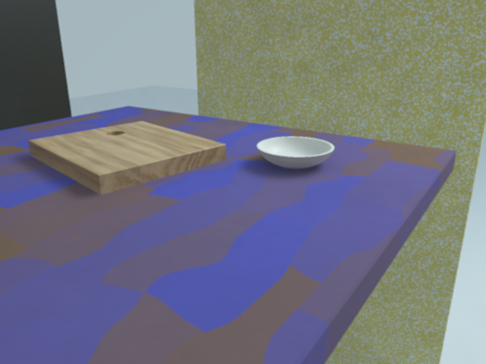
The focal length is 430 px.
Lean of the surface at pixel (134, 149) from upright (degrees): 90
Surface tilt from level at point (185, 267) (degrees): 0
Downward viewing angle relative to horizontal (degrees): 20
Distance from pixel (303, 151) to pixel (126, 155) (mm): 219
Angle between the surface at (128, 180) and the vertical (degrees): 0
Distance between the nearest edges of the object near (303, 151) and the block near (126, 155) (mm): 40
